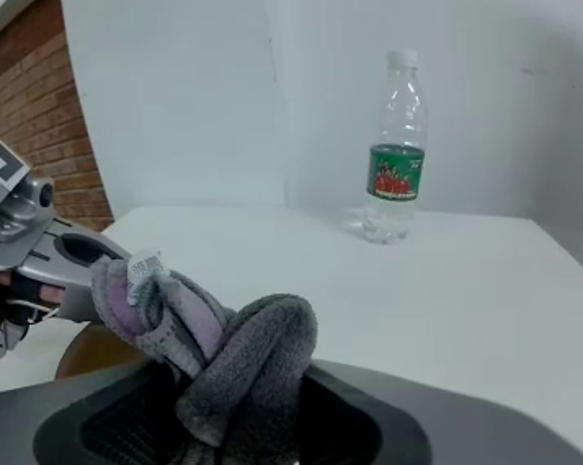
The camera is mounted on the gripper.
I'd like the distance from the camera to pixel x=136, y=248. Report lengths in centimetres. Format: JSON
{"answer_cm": 32.4}

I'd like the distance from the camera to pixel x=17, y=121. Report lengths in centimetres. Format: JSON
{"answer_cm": 51.9}

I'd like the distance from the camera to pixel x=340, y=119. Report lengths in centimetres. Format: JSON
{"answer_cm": 47.2}

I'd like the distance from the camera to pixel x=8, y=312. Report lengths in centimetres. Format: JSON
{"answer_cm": 9.6}

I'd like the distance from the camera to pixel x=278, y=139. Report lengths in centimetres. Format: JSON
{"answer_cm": 38.8}

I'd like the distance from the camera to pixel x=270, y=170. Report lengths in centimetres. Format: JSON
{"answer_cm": 41.6}

